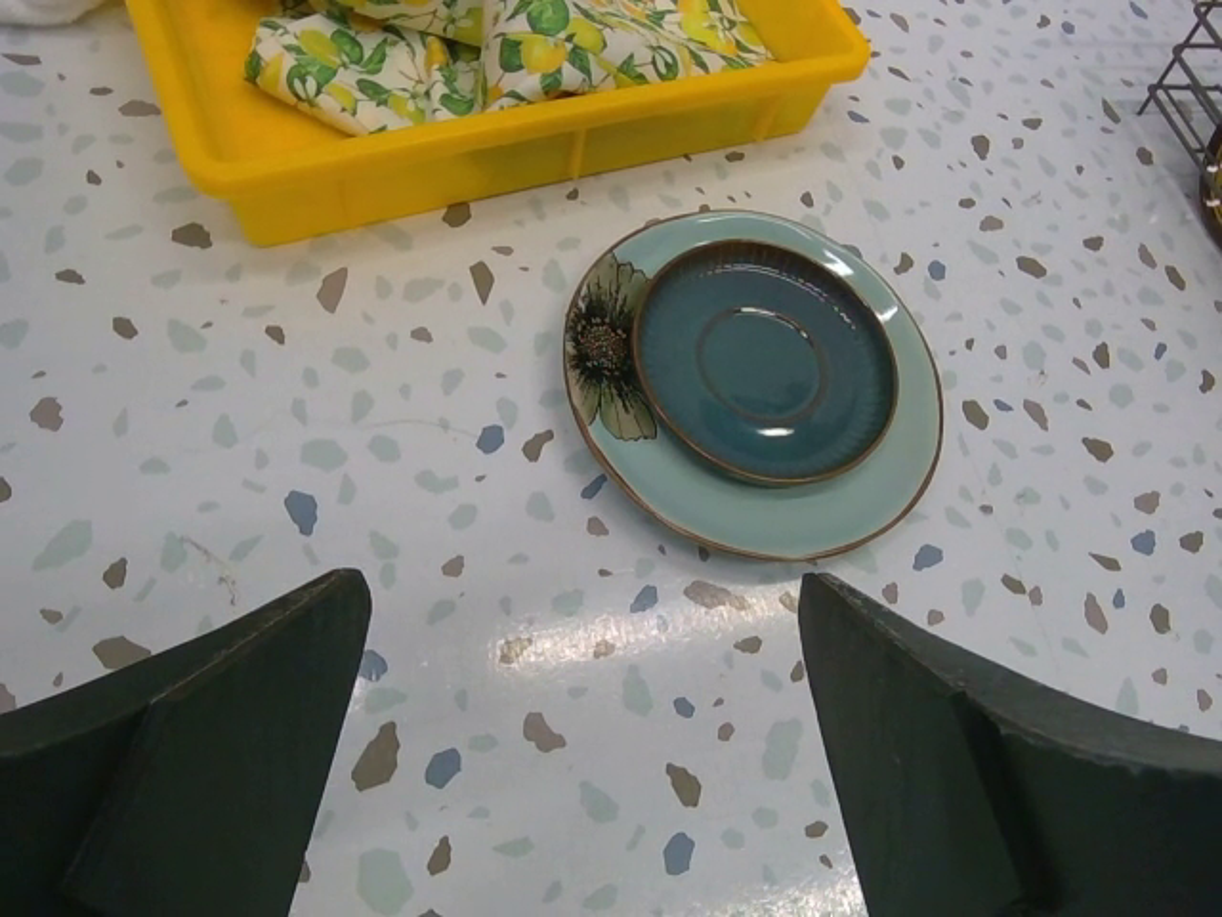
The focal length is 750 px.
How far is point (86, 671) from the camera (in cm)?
28.1
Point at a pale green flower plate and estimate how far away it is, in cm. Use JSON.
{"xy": [829, 516], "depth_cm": 34.7}
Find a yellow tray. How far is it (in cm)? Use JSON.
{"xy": [294, 180], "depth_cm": 32.3}
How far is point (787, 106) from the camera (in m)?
0.441
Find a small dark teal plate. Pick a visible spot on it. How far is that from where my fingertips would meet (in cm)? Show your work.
Where the fingertips would meet: at (582, 587), depth ≈ 14.8 cm
Small dark teal plate: at (766, 363), depth ≈ 38.2 cm
Forward = object depth − fingertip depth = 38.2 − 14.8 = 23.4 cm
Right of the fingertips ≈ 8.2 cm
Down from the fingertips ≈ -7.6 cm
Total distance = √(forward² + right² + down²) = √(23.4² + 8.2² + (-7.6)²) = 25.9 cm
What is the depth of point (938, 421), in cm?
37.8
